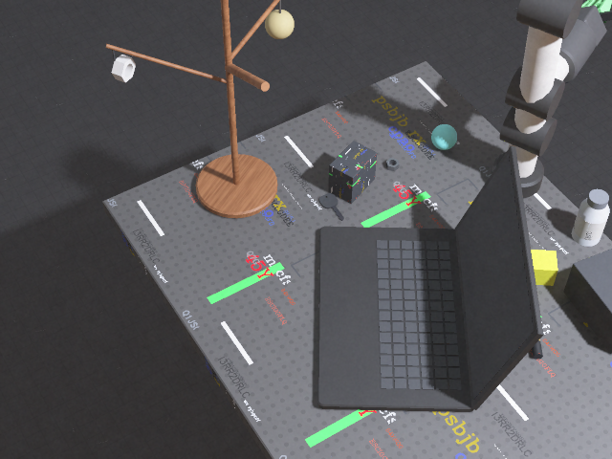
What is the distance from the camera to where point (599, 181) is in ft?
9.35

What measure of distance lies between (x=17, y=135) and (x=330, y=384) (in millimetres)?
1784

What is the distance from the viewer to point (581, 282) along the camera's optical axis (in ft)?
4.95

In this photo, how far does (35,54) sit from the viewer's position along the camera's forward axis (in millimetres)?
3163

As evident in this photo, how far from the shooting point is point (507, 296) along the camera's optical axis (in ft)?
4.56

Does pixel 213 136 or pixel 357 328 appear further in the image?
pixel 213 136

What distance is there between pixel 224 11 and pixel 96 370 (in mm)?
1279

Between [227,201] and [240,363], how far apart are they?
295 mm

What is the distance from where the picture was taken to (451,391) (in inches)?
56.85

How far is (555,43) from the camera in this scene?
1.42m

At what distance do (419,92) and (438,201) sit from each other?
0.835 feet

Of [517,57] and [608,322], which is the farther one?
[517,57]

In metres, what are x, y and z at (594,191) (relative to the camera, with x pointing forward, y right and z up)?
(1.572, 0.434, 0.057)

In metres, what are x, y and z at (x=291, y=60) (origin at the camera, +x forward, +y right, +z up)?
(3.151, -0.045, 0.509)

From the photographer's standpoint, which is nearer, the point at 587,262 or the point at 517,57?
the point at 587,262

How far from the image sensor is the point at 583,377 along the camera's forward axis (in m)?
1.47

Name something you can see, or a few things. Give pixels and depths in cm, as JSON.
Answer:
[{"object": "laptop", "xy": [428, 307], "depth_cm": 153.4}, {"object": "box", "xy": [352, 171], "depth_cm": 163.4}]

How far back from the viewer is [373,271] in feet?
5.17
